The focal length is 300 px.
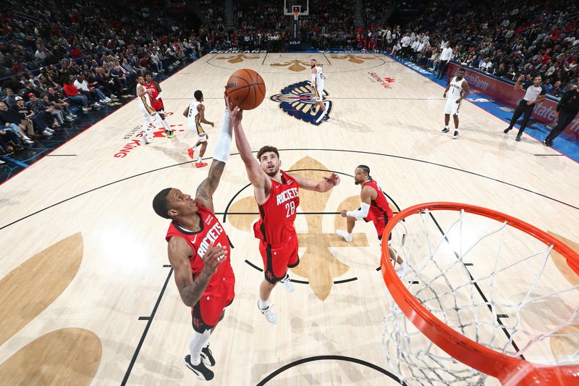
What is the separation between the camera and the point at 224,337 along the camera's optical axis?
3332 millimetres

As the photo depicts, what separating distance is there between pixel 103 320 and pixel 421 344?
358 cm

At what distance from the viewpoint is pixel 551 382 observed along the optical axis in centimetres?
142

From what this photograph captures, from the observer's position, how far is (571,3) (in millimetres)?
16078

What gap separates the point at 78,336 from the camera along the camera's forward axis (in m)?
3.39

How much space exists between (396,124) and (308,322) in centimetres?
722

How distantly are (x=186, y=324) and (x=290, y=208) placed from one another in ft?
6.25

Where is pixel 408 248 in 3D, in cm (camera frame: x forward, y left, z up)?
(452, -180, -84)

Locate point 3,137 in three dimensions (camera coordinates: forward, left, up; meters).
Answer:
(7.34, 7.04, 1.37)

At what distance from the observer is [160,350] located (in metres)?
3.22

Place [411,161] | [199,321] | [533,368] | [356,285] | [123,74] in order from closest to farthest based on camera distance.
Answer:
1. [533,368]
2. [199,321]
3. [356,285]
4. [411,161]
5. [123,74]

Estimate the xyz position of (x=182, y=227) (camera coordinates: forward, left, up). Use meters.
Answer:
(2.31, 0.83, -0.27)

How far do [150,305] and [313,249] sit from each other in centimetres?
232

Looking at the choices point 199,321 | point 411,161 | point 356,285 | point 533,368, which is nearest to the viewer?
point 533,368

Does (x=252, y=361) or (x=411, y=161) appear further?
(x=411, y=161)

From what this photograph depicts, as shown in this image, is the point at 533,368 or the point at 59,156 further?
the point at 59,156

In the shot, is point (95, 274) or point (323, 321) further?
point (95, 274)

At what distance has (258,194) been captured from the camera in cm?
272

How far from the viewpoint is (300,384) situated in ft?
9.56

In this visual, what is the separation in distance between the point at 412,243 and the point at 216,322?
126 inches

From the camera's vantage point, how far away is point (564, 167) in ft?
22.2

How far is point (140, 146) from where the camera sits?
7.75m

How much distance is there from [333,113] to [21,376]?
9.22 metres
